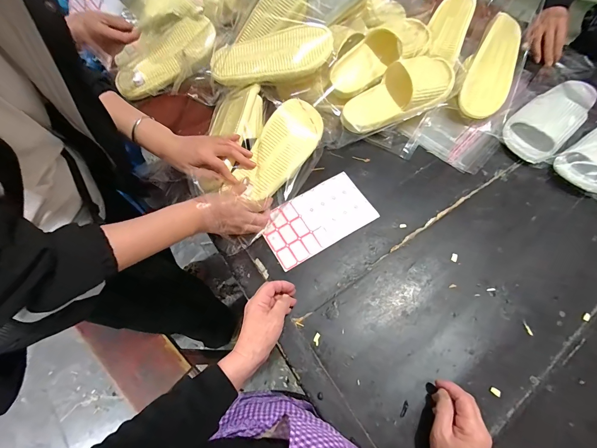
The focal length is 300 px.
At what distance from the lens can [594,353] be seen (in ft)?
1.54

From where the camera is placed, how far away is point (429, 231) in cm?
55.7

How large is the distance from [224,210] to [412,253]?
1.107 feet

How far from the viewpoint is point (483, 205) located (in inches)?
22.67

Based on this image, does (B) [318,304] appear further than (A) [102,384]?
No

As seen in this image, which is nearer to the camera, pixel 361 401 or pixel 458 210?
pixel 361 401

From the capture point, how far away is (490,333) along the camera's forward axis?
1.549 ft

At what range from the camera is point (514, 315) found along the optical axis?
485 millimetres

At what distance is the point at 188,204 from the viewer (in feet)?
1.64

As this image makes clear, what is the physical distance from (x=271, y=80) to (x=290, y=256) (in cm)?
37.0

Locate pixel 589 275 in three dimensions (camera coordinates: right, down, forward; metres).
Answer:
(0.492, 0.087, 0.513)

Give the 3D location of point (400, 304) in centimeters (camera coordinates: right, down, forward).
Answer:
(16.7, 13.2, 49.7)

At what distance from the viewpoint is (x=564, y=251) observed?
0.54m

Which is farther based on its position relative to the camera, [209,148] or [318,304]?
[209,148]

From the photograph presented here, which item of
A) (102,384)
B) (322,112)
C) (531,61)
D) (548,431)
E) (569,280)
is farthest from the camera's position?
(102,384)

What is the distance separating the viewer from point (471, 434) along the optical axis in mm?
365

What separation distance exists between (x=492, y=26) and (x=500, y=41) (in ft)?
0.12

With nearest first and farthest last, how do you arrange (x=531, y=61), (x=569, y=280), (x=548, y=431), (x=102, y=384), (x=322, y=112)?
(x=548, y=431)
(x=569, y=280)
(x=322, y=112)
(x=531, y=61)
(x=102, y=384)

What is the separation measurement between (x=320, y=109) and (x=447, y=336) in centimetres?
50.1

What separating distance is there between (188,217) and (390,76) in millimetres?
499

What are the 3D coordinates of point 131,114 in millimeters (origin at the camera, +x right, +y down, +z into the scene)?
(-306, -201, 556)

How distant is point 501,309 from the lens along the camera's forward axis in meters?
0.49

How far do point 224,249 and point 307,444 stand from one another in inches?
14.10
